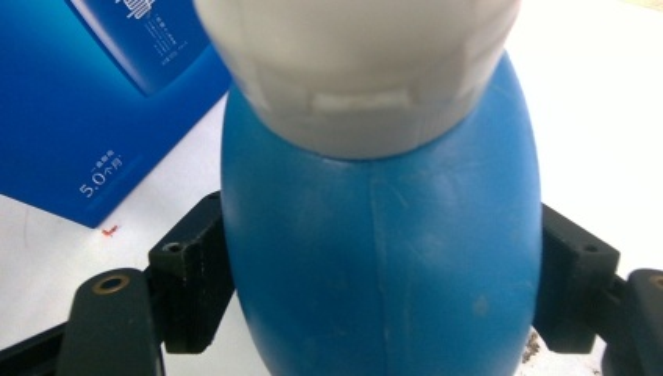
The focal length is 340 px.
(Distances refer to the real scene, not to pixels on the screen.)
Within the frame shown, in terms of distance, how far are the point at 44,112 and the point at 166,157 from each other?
8.6cm

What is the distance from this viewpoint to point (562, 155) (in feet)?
0.710

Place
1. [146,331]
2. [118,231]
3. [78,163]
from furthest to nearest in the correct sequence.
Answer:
[118,231], [78,163], [146,331]

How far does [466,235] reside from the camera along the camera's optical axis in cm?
6.0

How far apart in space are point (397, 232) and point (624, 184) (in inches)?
8.71

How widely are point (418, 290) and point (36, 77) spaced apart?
20.6cm

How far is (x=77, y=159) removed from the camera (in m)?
0.202

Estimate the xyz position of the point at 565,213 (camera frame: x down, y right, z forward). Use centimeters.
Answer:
(1.6, 14.0, 20.1)

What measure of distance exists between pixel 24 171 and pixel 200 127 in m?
0.110

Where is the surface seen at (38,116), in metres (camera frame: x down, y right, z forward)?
(-0.037, -0.152, 0.176)

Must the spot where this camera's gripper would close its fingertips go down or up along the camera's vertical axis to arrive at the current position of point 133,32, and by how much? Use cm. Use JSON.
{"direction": "up", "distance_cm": 9.4}

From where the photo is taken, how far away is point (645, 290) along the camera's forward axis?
0.063 m

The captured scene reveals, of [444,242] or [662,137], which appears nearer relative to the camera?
[444,242]

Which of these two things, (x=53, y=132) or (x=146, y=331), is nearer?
(x=146, y=331)

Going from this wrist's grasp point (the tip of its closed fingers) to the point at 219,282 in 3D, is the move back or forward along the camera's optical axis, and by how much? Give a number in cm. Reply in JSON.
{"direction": "back", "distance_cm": 3.0}

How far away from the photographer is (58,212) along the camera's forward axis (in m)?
0.210

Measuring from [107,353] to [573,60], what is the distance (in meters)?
0.308

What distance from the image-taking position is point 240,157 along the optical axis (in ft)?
0.218

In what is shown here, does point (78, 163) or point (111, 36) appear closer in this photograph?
point (111, 36)

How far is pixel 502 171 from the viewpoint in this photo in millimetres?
63

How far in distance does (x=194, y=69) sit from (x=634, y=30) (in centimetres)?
31.9

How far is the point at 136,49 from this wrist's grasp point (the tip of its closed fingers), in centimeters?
17.2

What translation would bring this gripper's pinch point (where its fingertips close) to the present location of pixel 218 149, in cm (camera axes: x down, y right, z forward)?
(-3.5, -9.3, 14.2)

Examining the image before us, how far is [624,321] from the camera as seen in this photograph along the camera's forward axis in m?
0.064

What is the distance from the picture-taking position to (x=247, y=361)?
0.631 ft

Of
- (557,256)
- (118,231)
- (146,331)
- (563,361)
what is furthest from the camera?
(118,231)

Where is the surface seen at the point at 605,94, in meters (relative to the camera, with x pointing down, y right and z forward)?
(-0.063, 0.187, 0.230)
